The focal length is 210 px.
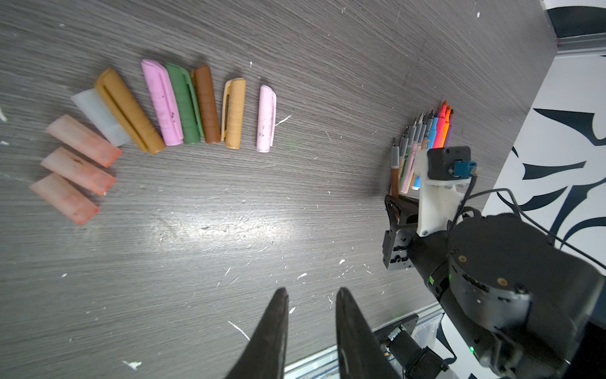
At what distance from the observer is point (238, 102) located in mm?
188

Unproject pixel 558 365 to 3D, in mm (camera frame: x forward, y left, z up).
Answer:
(132, -157, -108)

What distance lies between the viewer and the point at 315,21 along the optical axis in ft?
0.687

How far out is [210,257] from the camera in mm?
234

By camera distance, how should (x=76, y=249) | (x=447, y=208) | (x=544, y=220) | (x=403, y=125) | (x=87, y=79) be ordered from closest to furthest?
(x=87, y=79) → (x=76, y=249) → (x=447, y=208) → (x=403, y=125) → (x=544, y=220)

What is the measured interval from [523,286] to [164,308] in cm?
30.9

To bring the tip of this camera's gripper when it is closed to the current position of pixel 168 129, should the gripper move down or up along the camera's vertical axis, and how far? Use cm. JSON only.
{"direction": "up", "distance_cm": 8.9}

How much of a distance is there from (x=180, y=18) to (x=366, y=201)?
0.296 metres

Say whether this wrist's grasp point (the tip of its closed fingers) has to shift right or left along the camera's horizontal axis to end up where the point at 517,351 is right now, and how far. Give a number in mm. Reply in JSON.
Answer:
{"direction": "right", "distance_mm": 150}

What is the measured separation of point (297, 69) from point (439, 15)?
230mm

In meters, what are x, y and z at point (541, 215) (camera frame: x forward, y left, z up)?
(0.558, -0.615, -0.085)

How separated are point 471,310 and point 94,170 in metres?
0.294

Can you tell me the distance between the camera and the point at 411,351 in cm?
49.6

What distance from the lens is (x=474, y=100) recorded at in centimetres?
40.3

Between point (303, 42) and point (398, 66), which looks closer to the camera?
point (303, 42)

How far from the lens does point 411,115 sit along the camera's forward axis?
32.5 centimetres

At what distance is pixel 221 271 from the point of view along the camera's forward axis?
0.806ft

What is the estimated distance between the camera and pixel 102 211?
17.3cm

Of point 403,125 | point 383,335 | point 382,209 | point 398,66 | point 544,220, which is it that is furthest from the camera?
point 544,220

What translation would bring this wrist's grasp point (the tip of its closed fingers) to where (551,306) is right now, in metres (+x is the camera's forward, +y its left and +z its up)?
(0.025, -0.138, -0.016)

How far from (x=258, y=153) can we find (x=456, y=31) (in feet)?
1.123

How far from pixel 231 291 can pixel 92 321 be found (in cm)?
12.4

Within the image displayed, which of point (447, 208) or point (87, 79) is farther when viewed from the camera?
point (447, 208)

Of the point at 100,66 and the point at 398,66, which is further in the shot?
the point at 398,66

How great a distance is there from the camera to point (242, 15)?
179 millimetres

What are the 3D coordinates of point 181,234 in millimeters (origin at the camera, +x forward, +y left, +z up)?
(210, 127, -49)

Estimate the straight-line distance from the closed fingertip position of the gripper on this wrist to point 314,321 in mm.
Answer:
328
